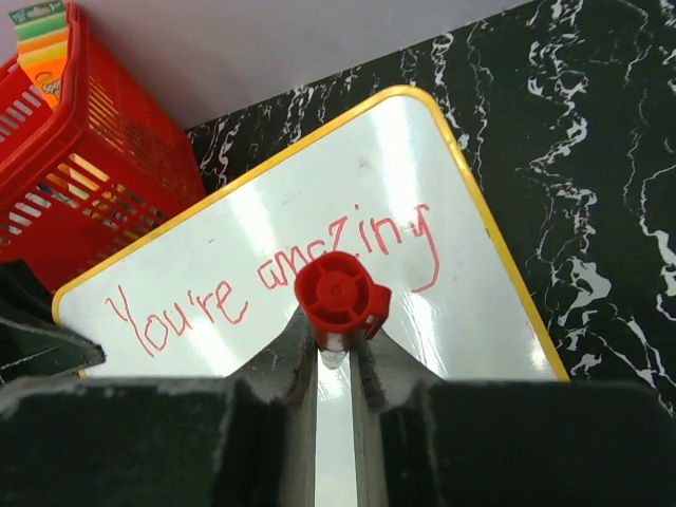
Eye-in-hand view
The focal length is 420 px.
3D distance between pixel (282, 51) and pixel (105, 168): 302 mm
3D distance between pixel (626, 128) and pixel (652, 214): 89 mm
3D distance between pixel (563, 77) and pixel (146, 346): 460 mm
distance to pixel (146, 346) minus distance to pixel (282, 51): -254 mm
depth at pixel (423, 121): 238 mm
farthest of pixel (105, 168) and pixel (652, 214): Pixel (105, 168)
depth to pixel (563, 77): 411 mm
